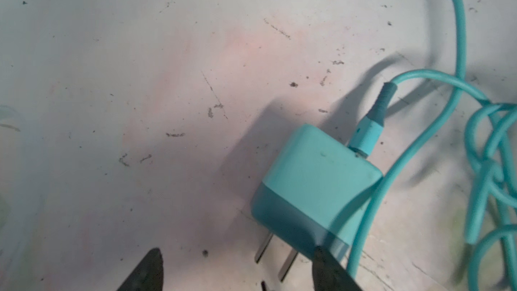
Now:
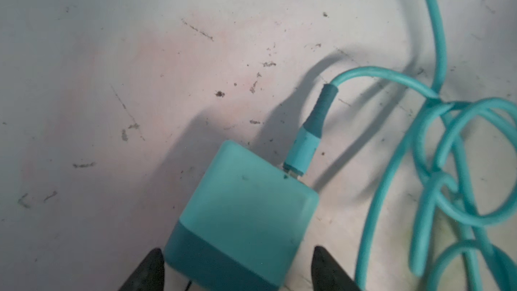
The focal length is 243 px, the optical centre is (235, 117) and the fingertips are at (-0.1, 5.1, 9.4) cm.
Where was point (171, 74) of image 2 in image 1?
[253, 65]
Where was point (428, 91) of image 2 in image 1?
[479, 93]
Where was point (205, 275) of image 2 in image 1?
[288, 229]
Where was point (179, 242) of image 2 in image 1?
[265, 201]
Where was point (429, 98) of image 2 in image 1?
[479, 99]
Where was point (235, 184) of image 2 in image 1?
[314, 159]
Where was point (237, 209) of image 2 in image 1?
[318, 177]
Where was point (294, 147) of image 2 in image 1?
[358, 134]
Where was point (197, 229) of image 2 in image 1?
[281, 192]
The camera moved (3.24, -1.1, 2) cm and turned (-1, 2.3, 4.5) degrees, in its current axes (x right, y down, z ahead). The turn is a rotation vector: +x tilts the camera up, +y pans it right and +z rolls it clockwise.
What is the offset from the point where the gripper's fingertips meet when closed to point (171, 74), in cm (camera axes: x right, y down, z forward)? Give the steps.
In image 1: (253, 65)
Lens distortion: small
Without the rotation = (253, 65) rotated by (1, -2.3, -4.5) degrees = (239, 60)
Shift in x = 239 - 171 = 68 px
Pixels from centre = 239 - 235 = 4 px
Depth = (focal length × move right - pixels from centre × move ahead) / shift = (243 × 3.24 - 4 × 2) / 68 = (787.32 - 8) / 68 = 779.32 / 68 = 11.5 cm
Right of the camera = (x - centre x) × depth / focal length = (171 - 235) × 11.5 / 243 = -3.0 cm
Down from the camera = (y - centre y) × depth / focal length = (74 - 117) × 11.5 / 243 = -2.0 cm
Offset = (right, down, depth) - fingertips = (-3.0, -2.0, 11.5) - (-0.1, 5.1, 9.4) = (-2.9, -7.1, 2.1) cm
Would closing now pinch that exact spot? no
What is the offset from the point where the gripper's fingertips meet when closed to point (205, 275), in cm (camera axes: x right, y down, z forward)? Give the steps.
In image 1: (288, 229)
Lens distortion: small
Without the rotation = (288, 229) rotated by (1, -2.3, -4.5) degrees = (286, 219)
Shift in x = 286 - 205 = 81 px
Pixels from centre = 286 - 235 = 51 px
Depth = (focal length × move right - pixels from centre × move ahead) / shift = (243 × 3.24 - 51 × 2) / 81 = (787.32 - 102) / 81 = 685.32 / 81 = 8.5 cm
Right of the camera ≈ -1.0 cm
Down from the camera ≈ 5.1 cm
Offset = (right, down, depth) - fingertips = (-1.0, 5.1, 8.5) - (-0.1, 5.1, 9.4) = (-0.9, 0.0, -0.9) cm
Would closing now pinch that exact spot? yes
